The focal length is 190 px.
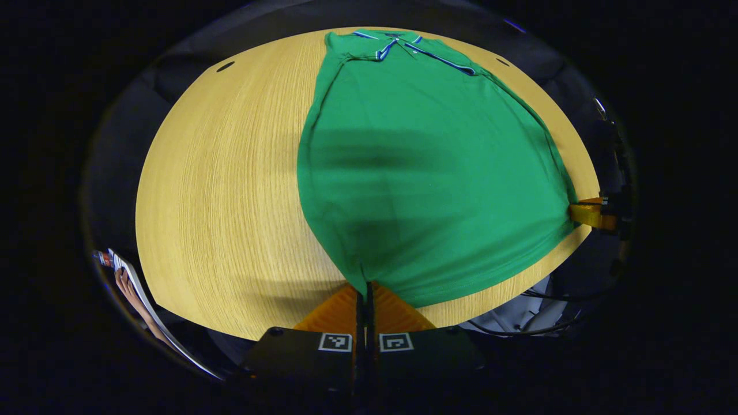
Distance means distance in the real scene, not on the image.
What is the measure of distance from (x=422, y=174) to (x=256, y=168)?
0.160 m

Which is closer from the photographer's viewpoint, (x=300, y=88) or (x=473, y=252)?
(x=473, y=252)

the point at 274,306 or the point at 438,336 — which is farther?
the point at 274,306

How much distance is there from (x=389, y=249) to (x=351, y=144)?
11.2 centimetres

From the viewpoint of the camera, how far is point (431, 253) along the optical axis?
0.478 feet

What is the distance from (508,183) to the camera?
6.49 inches

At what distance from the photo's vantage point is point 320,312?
0.322ft

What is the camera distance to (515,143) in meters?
0.178

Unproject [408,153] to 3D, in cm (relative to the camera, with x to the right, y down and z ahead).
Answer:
(3.9, -6.2, 16.3)

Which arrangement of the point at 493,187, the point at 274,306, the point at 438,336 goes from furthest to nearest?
1. the point at 493,187
2. the point at 274,306
3. the point at 438,336

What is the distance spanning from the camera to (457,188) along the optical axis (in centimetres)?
16.0

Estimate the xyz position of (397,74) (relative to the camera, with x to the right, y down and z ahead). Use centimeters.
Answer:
(4.3, -21.7, 18.9)

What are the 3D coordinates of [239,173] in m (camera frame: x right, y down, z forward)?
(-0.130, -0.043, 0.153)

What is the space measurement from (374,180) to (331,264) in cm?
8.8

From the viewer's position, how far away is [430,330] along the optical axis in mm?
67

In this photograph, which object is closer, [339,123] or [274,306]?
[274,306]

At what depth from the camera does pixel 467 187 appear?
16.1 centimetres

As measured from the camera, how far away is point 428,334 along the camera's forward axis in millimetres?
64

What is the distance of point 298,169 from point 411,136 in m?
0.115

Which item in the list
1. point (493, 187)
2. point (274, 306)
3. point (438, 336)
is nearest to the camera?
point (438, 336)

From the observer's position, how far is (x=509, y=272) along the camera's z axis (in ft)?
0.491

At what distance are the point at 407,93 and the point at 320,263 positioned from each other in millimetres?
234

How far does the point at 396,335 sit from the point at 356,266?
0.267ft
